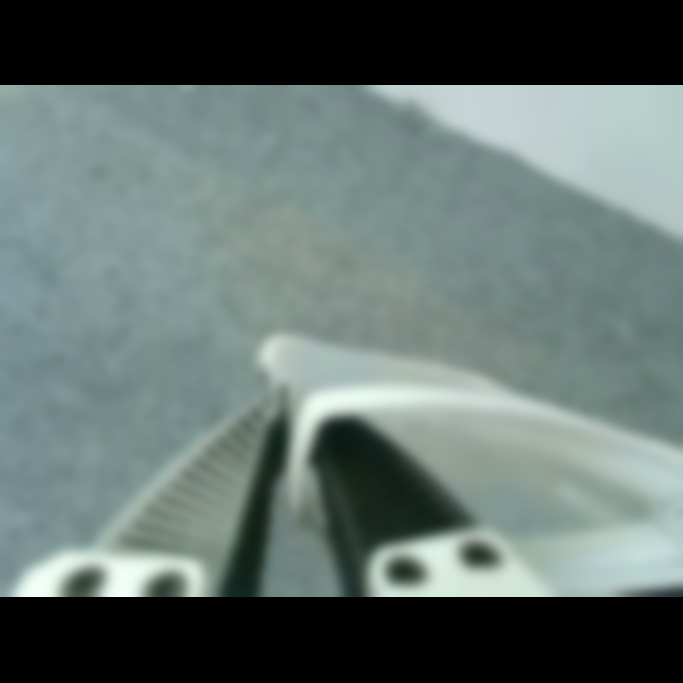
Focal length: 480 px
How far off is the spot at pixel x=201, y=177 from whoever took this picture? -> 362 millimetres
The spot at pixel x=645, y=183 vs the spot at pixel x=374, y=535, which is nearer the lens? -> The spot at pixel x=374, y=535
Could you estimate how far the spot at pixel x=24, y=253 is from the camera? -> 321 millimetres
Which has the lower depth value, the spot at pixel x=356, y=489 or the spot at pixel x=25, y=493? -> The spot at pixel x=356, y=489
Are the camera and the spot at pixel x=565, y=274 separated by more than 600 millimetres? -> Nope
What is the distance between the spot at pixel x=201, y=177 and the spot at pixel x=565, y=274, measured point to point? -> 277 millimetres
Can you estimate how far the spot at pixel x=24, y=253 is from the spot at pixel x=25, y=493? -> 160 millimetres
